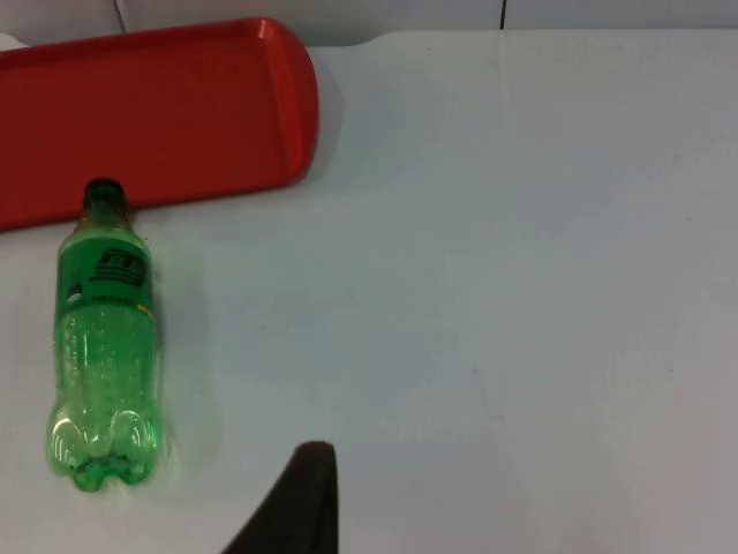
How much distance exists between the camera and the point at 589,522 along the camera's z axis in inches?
15.66

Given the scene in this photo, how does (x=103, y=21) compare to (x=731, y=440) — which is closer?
(x=731, y=440)

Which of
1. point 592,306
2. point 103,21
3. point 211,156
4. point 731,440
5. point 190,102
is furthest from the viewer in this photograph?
point 103,21

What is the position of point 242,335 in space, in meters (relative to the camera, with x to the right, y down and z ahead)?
(-0.087, 0.027, 0.489)

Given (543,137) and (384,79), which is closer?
(543,137)

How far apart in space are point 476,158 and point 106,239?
1.004ft

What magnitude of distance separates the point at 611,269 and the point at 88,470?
0.374 meters

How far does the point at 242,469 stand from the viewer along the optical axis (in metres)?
0.425

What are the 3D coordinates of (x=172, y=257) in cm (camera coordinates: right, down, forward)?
(-14.9, -3.0, 53.8)

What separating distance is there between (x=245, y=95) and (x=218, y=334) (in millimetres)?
278

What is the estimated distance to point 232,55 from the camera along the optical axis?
709 mm

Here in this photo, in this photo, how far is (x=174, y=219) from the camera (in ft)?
1.853

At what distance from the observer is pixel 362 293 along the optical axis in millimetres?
509

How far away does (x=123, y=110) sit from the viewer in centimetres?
65.7

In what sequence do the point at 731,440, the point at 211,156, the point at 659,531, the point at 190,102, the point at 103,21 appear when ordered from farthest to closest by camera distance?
the point at 103,21
the point at 190,102
the point at 211,156
the point at 731,440
the point at 659,531

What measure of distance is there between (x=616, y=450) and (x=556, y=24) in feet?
1.545

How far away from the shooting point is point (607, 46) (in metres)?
0.698

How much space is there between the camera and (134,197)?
575 mm

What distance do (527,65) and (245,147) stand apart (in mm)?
286

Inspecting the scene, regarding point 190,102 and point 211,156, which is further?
point 190,102

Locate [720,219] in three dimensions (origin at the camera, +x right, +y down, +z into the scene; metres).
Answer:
(0.270, -0.059, 0.543)

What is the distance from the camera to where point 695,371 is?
1.503 ft

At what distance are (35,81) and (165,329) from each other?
14.00 inches
